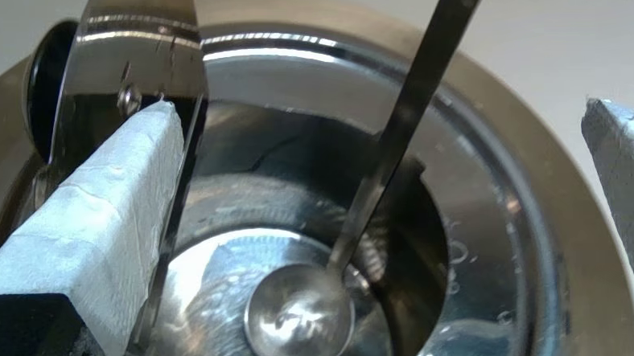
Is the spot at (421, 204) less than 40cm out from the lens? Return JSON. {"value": true}
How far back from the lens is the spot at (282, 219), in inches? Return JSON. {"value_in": 9.5}
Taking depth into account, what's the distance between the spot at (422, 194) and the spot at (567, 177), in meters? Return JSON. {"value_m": 0.083}
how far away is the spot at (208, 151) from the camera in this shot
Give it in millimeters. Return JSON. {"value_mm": 251}
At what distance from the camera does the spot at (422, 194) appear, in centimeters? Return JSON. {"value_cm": 25.8}
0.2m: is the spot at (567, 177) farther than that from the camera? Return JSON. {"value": true}
